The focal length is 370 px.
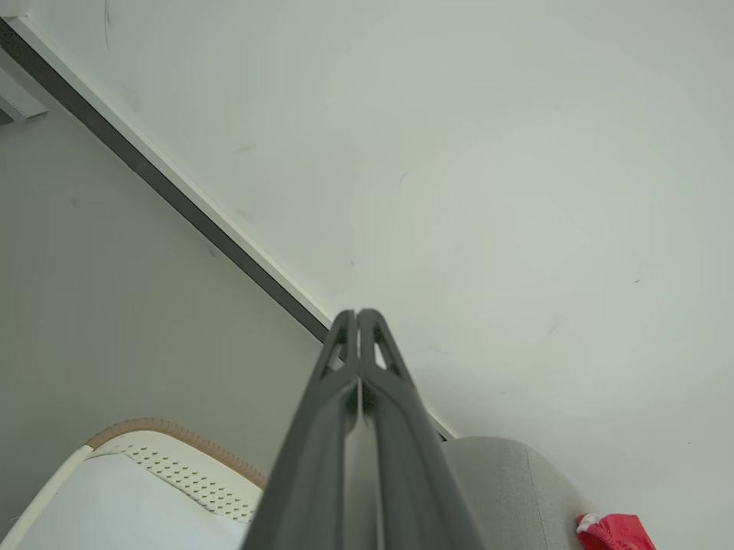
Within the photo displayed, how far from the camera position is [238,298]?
71.1 cm

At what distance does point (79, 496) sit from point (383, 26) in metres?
0.649

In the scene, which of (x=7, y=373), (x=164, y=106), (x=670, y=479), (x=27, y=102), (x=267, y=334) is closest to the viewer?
(x=7, y=373)

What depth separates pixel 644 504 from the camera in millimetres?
1040

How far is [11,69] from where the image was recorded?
1.789ft

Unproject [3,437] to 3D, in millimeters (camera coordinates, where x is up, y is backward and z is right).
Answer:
(-169, -346, -378)

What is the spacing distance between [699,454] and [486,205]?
880mm

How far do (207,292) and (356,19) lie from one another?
1.602ft

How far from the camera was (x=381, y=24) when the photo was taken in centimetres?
51.0

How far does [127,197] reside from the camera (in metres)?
0.620

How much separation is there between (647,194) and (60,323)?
0.858 metres

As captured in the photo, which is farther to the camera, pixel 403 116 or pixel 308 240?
pixel 308 240

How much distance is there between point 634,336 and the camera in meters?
0.737

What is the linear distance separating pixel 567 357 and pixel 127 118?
0.950 meters

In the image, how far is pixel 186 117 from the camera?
601mm

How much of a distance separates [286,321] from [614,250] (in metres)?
0.624

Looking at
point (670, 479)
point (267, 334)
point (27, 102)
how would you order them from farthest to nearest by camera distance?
1. point (670, 479)
2. point (267, 334)
3. point (27, 102)

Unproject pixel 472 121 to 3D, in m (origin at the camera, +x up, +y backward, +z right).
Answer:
(0.226, -0.564, 0.156)

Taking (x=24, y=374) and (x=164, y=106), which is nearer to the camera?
(x=24, y=374)

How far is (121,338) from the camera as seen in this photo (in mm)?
496

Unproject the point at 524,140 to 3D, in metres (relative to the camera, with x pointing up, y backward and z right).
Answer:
(0.200, -0.571, 0.235)

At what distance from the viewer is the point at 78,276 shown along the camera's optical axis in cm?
49.2
